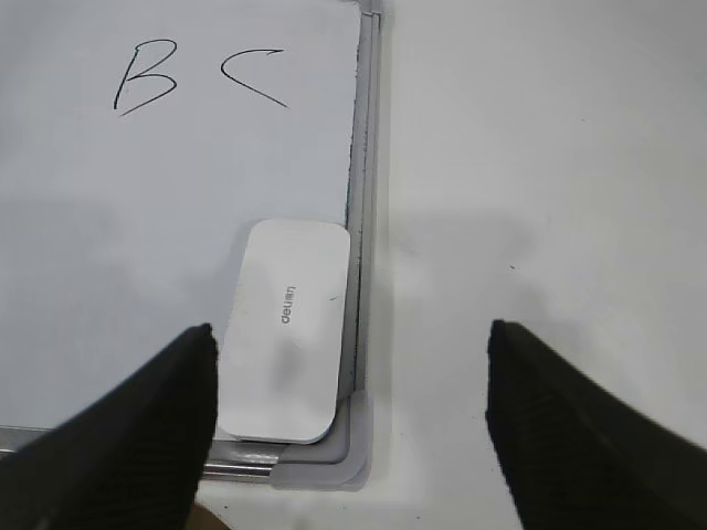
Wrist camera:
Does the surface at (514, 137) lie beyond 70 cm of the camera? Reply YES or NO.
NO

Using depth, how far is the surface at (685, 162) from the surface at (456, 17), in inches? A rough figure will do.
About 10 in

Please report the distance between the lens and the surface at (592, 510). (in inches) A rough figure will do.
About 3 in

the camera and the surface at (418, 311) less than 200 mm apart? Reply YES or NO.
NO

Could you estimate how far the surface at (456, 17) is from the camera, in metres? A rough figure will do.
About 0.52 m

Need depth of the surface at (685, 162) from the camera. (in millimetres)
About 424 mm

